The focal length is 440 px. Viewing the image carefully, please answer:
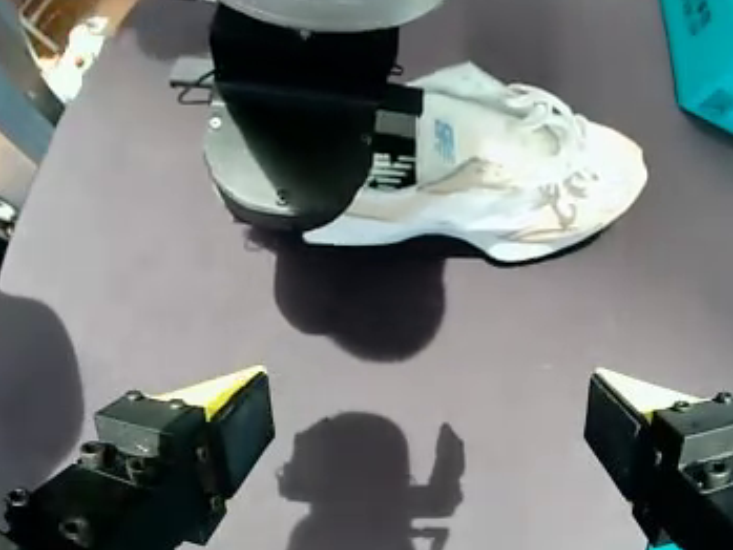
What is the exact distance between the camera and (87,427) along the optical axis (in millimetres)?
300

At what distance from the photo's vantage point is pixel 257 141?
0.524 feet

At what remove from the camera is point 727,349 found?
339 millimetres

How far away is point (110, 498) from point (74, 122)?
0.42m

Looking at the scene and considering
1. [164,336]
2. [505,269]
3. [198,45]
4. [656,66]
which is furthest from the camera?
[656,66]

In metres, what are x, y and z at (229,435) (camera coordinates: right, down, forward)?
(-0.031, 0.037, 0.092)

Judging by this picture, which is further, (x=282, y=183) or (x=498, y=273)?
(x=498, y=273)

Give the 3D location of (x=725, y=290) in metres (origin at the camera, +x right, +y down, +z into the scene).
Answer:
(0.371, 0.030, 0.353)

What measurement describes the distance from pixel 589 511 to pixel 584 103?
1.291 feet

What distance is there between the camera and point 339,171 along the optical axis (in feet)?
0.55

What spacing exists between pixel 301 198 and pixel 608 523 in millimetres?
370

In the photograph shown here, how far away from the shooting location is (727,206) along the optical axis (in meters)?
0.37

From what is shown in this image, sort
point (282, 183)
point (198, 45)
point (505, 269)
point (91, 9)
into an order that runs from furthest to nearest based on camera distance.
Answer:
1. point (91, 9)
2. point (198, 45)
3. point (505, 269)
4. point (282, 183)

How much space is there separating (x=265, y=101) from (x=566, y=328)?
0.964 feet

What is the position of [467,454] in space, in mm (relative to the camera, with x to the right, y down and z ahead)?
(73, 140, 316)

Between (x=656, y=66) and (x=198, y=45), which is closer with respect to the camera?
(x=198, y=45)

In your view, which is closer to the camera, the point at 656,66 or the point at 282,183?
the point at 282,183

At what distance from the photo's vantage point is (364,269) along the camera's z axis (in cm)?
34.0

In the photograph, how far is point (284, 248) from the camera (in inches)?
13.39

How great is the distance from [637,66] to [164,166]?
517 millimetres

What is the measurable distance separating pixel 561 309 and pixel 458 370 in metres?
0.10

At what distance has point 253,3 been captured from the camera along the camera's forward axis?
9.5 centimetres

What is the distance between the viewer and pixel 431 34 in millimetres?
391
